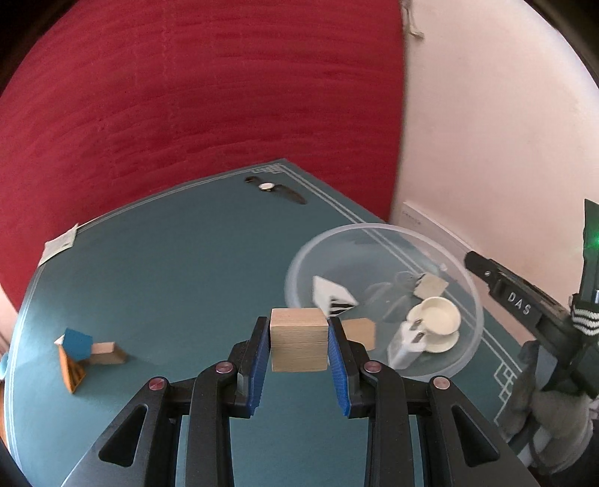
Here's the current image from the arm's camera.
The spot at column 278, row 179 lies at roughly 20 inches from the camera.
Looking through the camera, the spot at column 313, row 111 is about 22 inches away.
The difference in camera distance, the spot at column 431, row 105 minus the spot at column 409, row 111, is -4 inches.
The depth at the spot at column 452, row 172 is 25 inches.
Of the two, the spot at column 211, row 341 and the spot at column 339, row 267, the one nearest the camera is the spot at column 211, row 341.
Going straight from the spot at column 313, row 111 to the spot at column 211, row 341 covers 25 inches.
